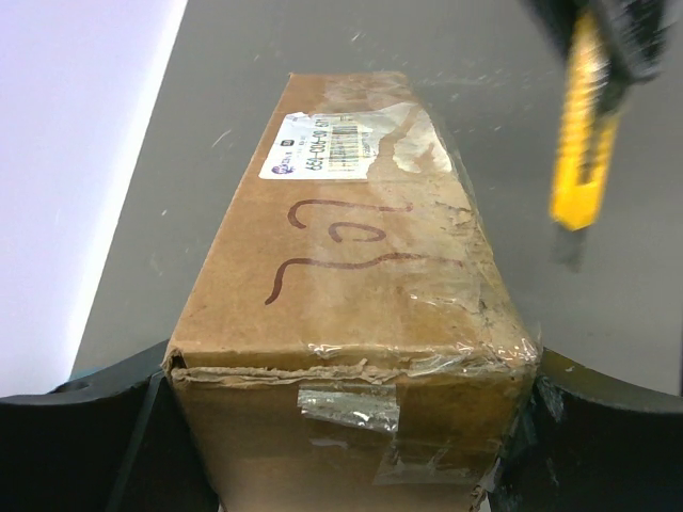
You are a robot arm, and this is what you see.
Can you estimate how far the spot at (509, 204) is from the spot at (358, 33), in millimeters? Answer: approx. 283 mm
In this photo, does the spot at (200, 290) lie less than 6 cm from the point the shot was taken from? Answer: no
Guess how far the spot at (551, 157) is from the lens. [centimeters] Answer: approx. 32.4 cm
